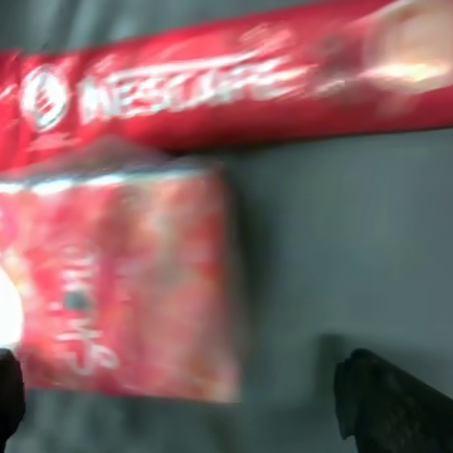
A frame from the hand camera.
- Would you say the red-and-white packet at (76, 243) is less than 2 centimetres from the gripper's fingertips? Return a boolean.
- False
